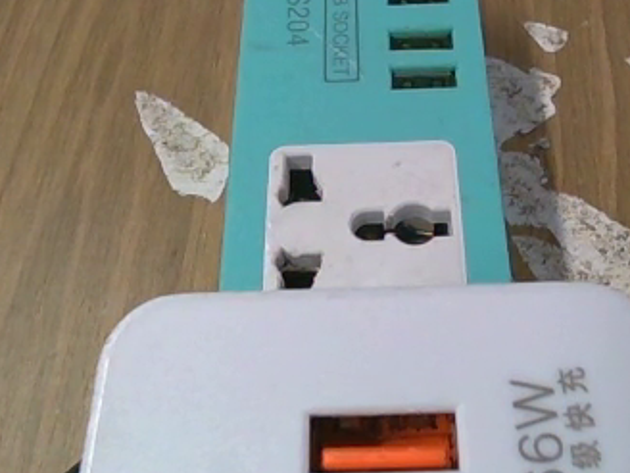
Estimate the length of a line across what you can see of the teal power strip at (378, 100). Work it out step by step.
True size: about 4.7 cm
Opposite edges: (237, 105), (486, 97)
Apparent size = sqrt((486 - 237)^2 + (105 - 97)^2) = 249 px
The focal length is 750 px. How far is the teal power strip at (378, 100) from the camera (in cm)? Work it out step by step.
Depth = focal length * true size / apparent size = 750 * 4.7 / 249 = 14.2 cm
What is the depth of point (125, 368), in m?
0.066
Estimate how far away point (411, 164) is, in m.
0.135
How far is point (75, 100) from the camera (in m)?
0.183
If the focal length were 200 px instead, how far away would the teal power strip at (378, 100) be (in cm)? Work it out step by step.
Depth = focal length * true size / apparent size = 200 * 4.7 / 249 = 3.8 cm
